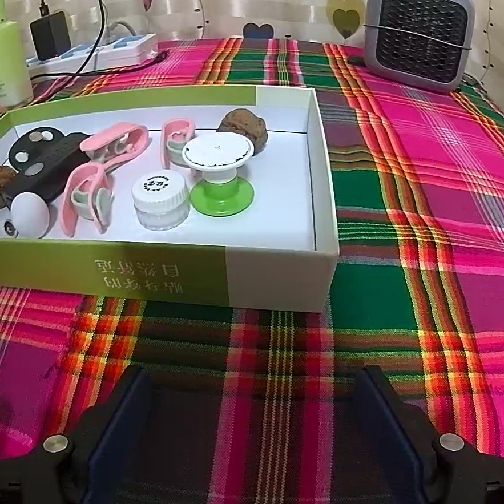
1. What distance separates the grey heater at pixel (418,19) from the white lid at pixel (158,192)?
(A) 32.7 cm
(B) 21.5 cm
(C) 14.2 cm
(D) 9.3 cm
A
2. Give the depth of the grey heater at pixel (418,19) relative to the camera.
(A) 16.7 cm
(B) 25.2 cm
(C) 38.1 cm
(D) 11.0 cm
B
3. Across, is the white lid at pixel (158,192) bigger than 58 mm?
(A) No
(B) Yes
A
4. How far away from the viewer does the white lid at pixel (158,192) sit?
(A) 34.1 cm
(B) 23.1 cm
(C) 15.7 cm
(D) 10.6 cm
C
